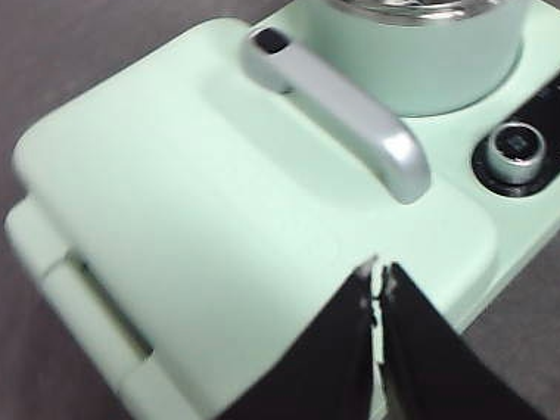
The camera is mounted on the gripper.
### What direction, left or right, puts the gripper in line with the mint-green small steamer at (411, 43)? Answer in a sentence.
Pretty sure it's right.

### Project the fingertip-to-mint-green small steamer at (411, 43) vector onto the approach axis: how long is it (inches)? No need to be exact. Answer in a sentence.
That'd be 10 in.

